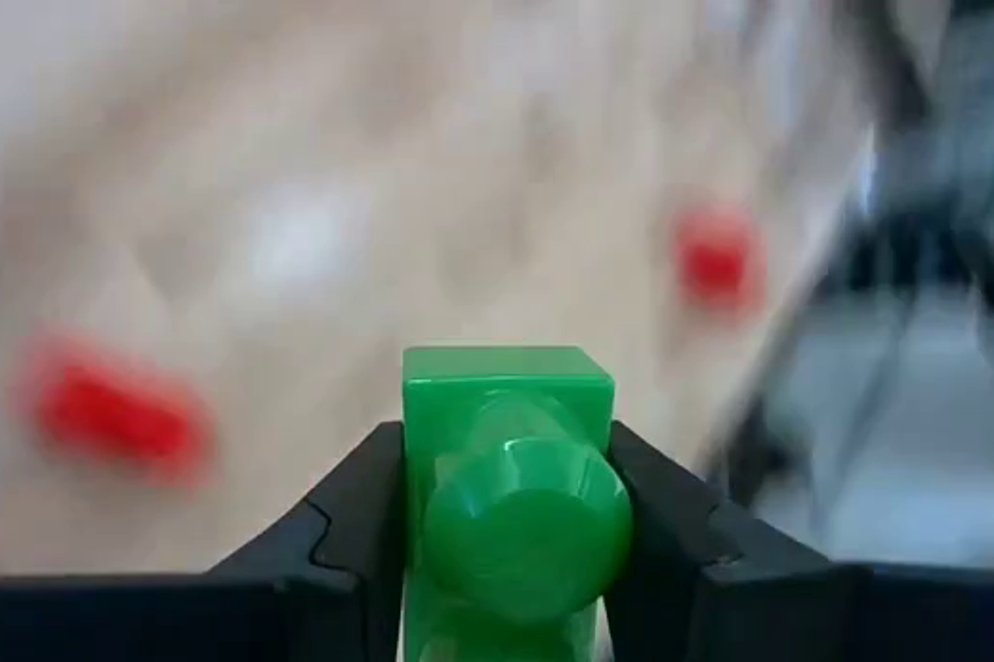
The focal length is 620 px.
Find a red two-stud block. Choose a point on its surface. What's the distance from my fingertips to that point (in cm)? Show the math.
Where the fingertips would meet: at (492, 456), depth: about 11.0 cm
Red two-stud block: at (119, 411), depth: about 24.2 cm
Forward = object depth - fingertip depth = 24.2 - 11.0 = 13.2 cm
Right of the fingertips: about -13.4 cm
Down from the fingertips: about 0.6 cm
Total distance = sqrt(forward^2 + right^2 + down^2) = sqrt(13.2^2 + (-13.4)^2 + 0.6^2) = 18.8 cm
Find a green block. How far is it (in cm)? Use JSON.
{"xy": [517, 540], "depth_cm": 7.0}
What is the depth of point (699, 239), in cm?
43.7
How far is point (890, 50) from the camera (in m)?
0.595
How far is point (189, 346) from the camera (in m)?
0.266
